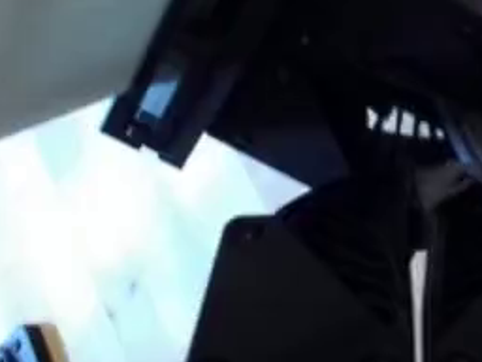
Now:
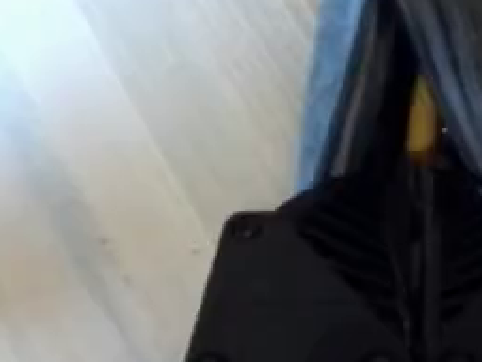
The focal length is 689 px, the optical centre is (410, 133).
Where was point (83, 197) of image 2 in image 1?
out of view
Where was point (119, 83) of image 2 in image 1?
hidden
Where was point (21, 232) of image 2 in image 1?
out of view
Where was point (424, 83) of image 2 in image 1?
out of view
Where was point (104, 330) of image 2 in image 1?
out of view
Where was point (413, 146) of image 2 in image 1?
out of view
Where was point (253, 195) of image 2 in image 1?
out of view
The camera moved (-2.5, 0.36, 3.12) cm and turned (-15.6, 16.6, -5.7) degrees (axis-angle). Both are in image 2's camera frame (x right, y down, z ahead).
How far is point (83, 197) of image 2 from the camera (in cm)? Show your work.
In image 1: out of view, so can't triangulate
Estimated depth: about 30.9 cm
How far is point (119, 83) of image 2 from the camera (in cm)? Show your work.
In image 1: hidden, so can't triangulate
Estimated depth: about 30.1 cm
